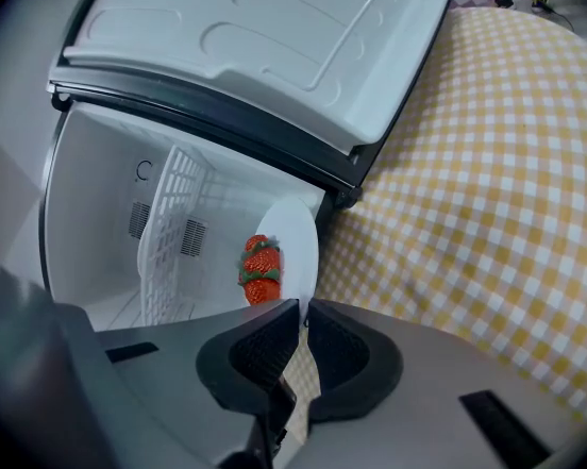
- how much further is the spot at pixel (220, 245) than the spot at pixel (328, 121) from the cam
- 28.3 cm
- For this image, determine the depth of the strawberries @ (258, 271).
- 15.3 cm
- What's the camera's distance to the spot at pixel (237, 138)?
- 13.7 cm
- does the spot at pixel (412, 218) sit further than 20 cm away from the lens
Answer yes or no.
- no
